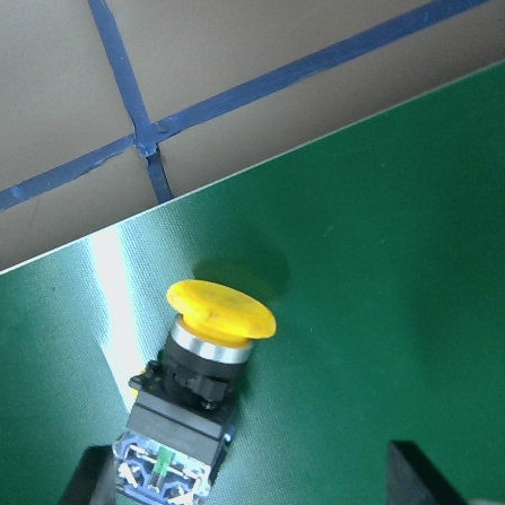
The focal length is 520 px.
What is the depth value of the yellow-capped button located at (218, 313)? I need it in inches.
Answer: About 7.2in.
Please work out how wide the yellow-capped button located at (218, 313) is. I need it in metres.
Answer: About 0.020m.
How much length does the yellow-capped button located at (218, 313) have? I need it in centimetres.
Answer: About 4.2cm.
